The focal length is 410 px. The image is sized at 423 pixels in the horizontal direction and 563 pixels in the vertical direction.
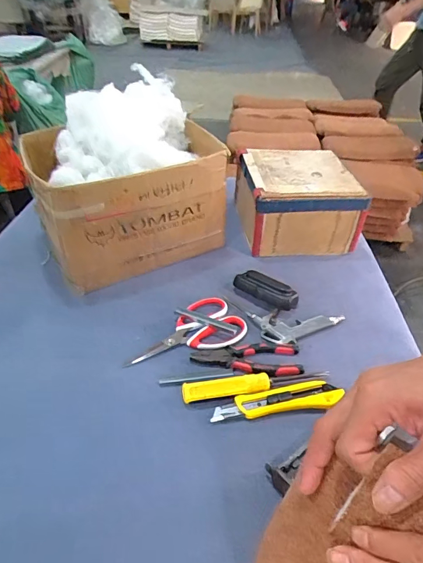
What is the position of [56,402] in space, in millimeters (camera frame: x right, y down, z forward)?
(-196, 153, 520)

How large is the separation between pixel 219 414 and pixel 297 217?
39.0 centimetres

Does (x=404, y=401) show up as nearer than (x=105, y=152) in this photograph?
Yes

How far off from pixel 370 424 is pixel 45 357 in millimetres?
452

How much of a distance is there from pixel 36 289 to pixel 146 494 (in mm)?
401

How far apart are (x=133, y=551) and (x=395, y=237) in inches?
79.01

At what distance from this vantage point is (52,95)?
2105 mm

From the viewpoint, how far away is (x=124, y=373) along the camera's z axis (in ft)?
1.85

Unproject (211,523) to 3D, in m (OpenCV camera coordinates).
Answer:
(0.000, 0.253, 0.428)

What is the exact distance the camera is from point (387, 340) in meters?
0.64

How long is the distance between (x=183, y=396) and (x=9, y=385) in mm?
234

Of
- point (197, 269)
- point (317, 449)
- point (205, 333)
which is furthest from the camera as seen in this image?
point (197, 269)

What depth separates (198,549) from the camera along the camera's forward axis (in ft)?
1.33

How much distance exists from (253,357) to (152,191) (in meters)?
0.30

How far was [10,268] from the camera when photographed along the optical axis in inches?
30.14

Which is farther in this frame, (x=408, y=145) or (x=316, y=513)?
(x=408, y=145)

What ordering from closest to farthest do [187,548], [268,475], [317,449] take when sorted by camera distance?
[317,449] < [187,548] < [268,475]

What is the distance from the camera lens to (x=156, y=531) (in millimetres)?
418

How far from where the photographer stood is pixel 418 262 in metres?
2.10

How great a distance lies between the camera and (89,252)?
65.3 centimetres

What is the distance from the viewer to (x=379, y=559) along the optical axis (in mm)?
258

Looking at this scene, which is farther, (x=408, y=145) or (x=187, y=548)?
(x=408, y=145)

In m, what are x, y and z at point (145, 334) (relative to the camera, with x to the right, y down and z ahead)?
(-0.100, 0.080, 0.627)
